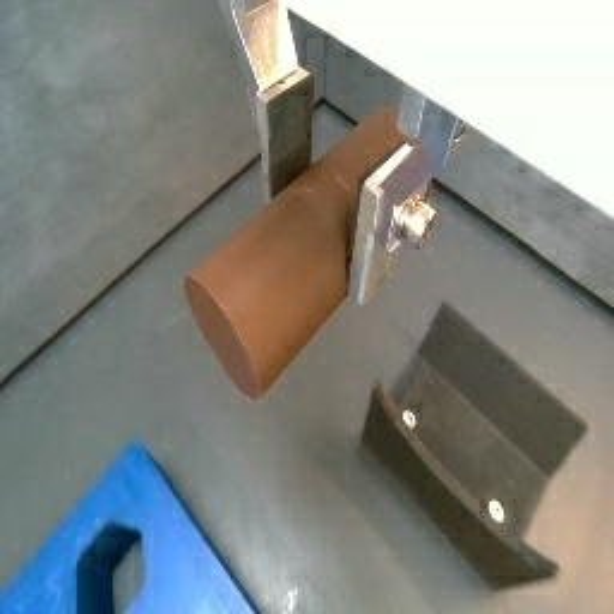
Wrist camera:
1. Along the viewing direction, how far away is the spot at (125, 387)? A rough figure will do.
roughly 33 centimeters
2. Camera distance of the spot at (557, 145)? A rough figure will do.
roughly 6 centimeters
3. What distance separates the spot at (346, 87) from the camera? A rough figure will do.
roughly 46 centimeters
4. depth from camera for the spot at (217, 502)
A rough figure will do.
roughly 29 centimeters
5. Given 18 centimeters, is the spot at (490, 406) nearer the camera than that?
no
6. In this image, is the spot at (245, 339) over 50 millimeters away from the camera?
yes
